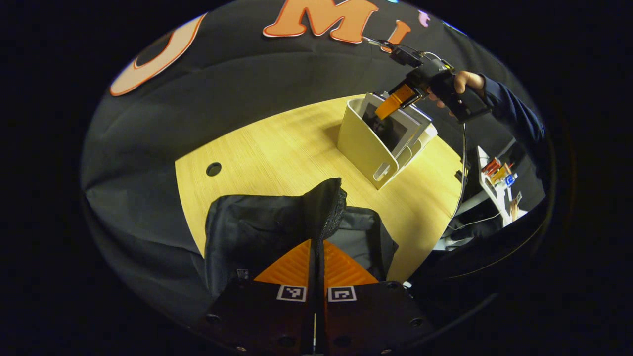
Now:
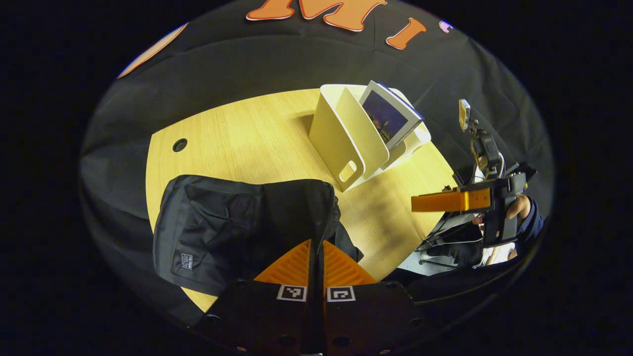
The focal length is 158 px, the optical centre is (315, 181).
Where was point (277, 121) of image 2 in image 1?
[304, 136]
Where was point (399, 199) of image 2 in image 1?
[422, 189]
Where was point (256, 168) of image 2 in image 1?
[301, 180]
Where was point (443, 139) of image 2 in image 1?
[448, 131]
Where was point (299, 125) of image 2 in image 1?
[326, 137]
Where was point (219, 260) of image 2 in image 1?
hidden
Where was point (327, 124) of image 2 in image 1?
[356, 132]
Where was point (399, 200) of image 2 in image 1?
[422, 191]
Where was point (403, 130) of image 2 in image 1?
[418, 131]
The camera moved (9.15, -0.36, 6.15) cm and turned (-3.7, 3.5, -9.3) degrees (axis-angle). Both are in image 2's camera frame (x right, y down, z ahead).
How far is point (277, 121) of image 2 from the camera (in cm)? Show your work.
Same point in image 1: (304, 136)
Lens distortion: too large to triangulate
Depth by eye ≈ 49.7 cm
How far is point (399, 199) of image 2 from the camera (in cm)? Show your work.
Same point in image 1: (422, 189)
Lens distortion: too large to triangulate
Depth by eye ≈ 46.2 cm
